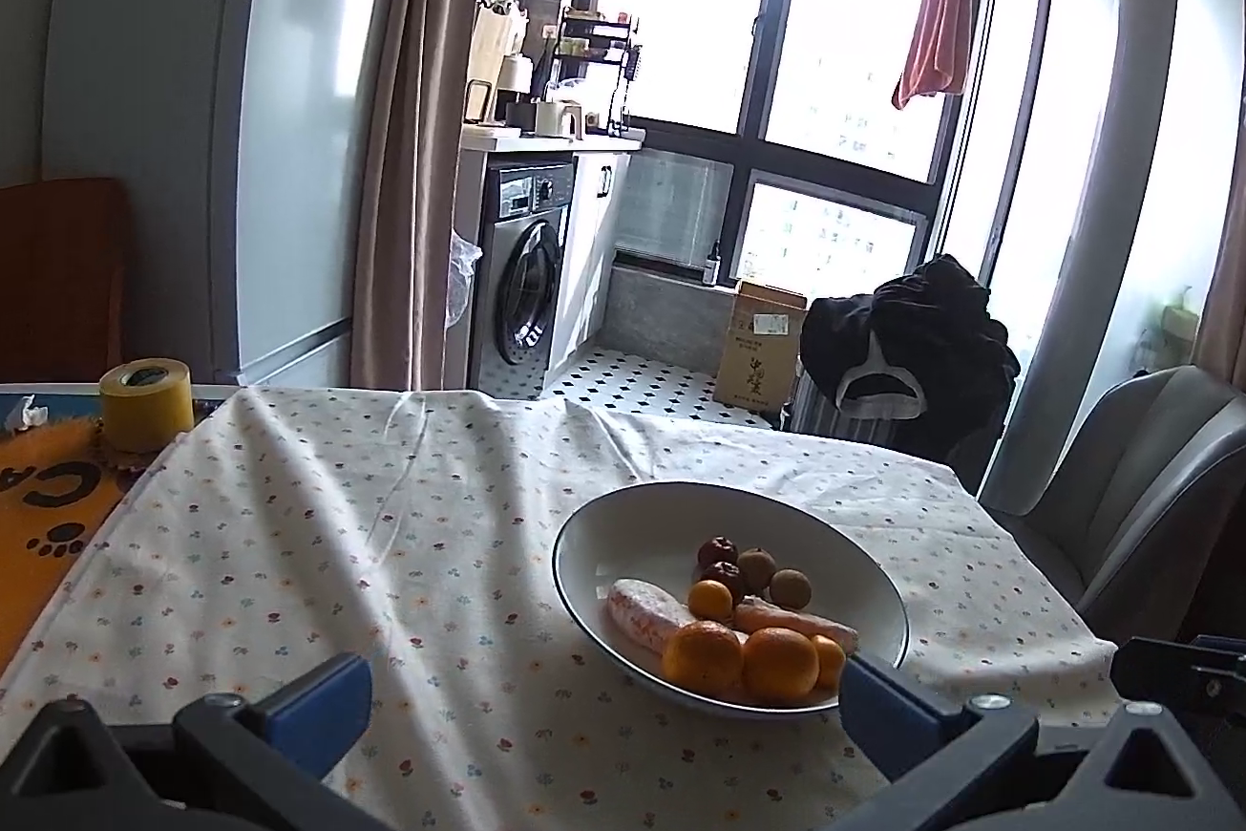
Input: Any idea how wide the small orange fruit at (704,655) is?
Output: 0.038 meters wide.
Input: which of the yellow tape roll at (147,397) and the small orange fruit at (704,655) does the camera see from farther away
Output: It's the yellow tape roll.
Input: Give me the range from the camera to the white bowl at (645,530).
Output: 0.445 meters or so.
